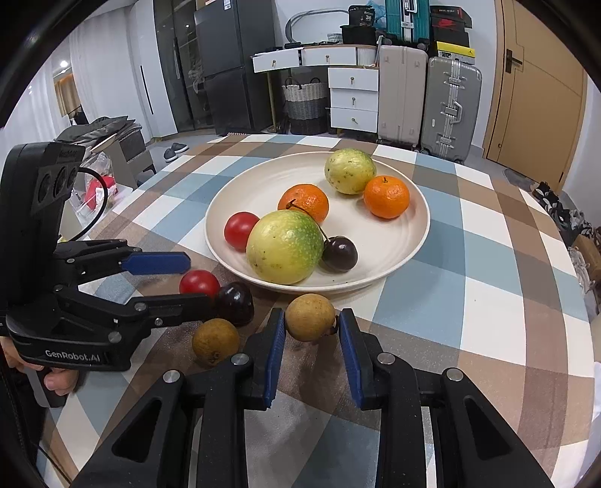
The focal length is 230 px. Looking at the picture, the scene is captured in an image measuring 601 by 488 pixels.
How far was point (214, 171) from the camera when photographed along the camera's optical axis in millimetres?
312

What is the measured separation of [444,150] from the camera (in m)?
1.182

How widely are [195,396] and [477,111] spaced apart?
161.2 centimetres

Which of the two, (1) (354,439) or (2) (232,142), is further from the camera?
(2) (232,142)

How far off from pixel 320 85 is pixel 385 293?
1754 mm

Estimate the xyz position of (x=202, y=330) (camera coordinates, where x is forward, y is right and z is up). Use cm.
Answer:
(11.4, -6.1, -3.9)

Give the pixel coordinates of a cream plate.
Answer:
(409,240)

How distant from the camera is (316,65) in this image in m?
1.145

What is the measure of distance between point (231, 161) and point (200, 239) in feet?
0.610

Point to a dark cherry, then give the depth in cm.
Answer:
(236, 303), 13.2 cm

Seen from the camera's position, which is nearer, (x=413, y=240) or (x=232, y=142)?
(x=413, y=240)

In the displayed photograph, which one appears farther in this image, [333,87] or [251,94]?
[251,94]

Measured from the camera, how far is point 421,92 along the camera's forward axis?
1.009 m

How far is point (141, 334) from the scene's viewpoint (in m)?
0.091

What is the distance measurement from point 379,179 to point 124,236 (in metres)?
0.312

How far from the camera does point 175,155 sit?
169.8 cm

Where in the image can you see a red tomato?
(199, 283)

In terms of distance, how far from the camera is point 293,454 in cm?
9.0

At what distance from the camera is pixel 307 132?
5.234 ft

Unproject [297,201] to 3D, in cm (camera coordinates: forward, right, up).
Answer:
(17.2, -1.1, 4.5)
